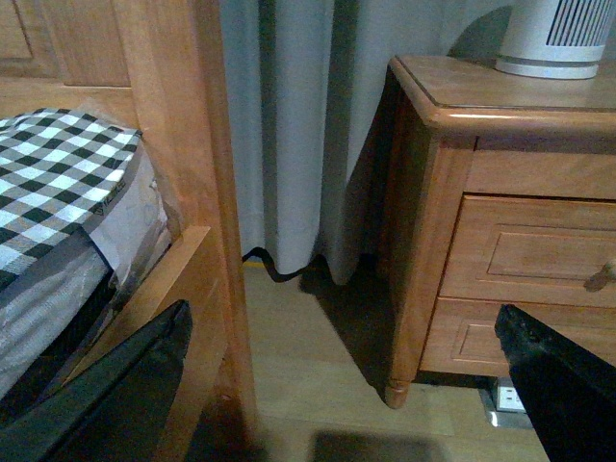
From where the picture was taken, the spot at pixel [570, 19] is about 18.0 in away.
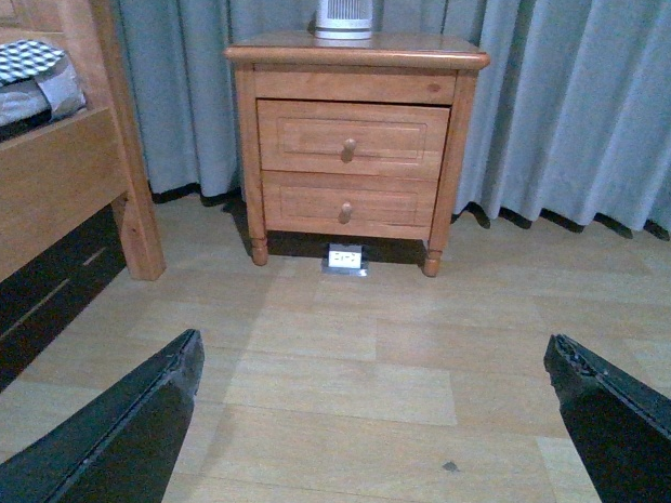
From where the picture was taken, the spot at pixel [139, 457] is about 2.9 in away.
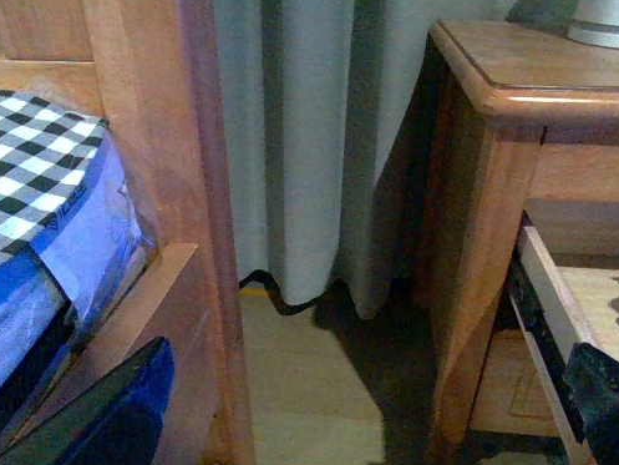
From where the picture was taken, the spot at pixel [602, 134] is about 14.3 in away.
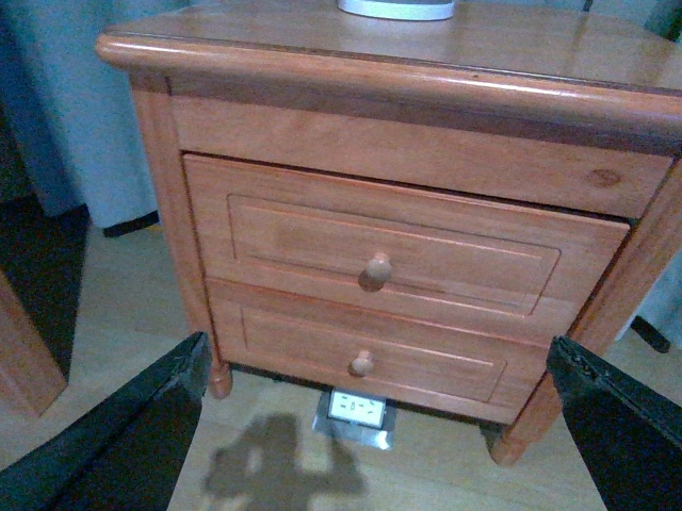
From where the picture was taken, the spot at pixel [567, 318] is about 15.1 in away.
